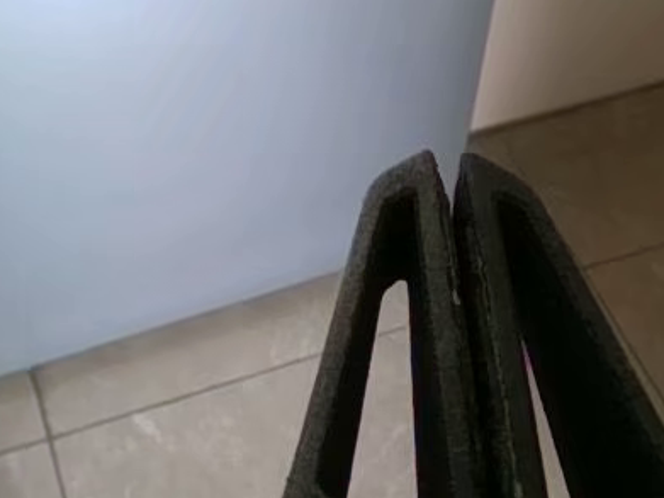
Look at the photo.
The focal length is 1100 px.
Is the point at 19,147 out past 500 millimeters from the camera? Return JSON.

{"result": true}

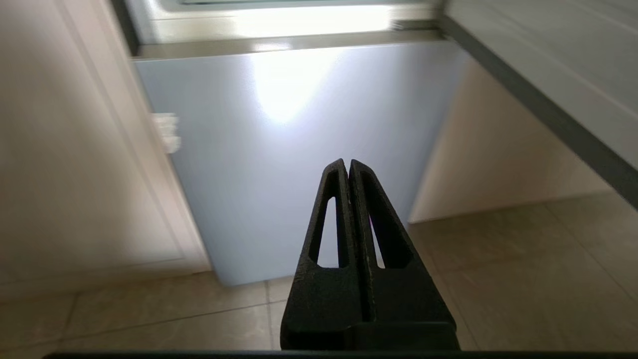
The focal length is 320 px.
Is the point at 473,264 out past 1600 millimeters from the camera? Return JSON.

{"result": false}

